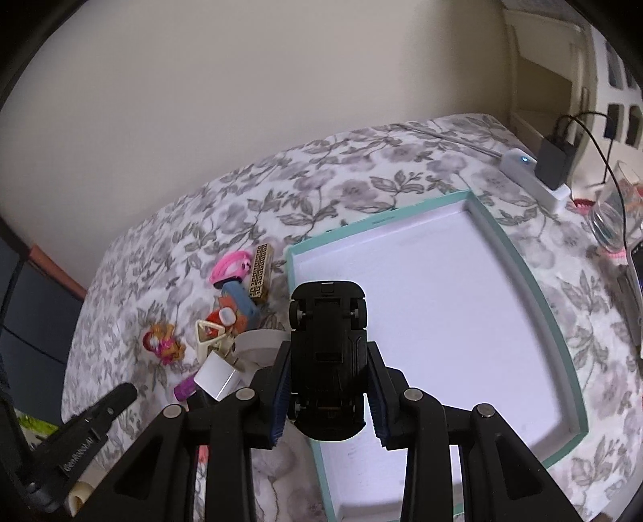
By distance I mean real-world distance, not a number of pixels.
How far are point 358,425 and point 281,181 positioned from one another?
1.327ft

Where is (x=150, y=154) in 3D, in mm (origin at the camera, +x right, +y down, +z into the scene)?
(-448, -329, 452)

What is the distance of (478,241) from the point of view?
23.4 centimetres

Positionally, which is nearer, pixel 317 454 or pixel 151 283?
pixel 317 454

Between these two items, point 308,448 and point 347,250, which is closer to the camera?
point 308,448

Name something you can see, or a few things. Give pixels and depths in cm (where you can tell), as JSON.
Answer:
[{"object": "black toy car", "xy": [327, 353], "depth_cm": 9.8}, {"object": "teal tray", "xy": [566, 360]}]

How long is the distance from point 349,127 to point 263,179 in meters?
0.209

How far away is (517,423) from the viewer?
136mm

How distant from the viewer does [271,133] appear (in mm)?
449

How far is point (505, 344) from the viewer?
0.574 ft

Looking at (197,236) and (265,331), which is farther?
(197,236)

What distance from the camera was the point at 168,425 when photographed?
0.183ft

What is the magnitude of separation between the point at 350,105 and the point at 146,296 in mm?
542

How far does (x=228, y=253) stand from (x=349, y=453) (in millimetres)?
313

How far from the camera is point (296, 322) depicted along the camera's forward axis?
105mm

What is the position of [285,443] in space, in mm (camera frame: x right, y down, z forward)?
(-39, 152, 196)

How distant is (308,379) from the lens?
3.80 inches

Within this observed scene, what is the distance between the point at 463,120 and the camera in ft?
1.186
